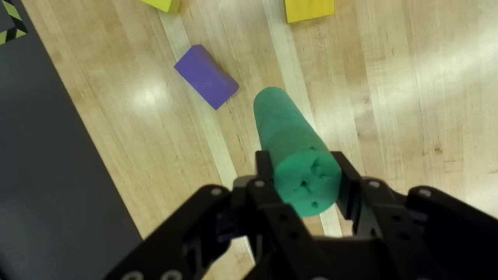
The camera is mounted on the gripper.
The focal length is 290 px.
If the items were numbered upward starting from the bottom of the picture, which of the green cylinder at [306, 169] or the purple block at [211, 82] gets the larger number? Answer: the purple block
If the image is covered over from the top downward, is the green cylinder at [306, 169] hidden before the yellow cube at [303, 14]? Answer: no
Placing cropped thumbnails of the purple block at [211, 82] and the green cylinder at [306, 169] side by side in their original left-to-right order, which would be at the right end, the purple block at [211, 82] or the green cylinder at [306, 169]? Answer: the green cylinder
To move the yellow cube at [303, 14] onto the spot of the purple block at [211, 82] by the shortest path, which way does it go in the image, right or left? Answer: left
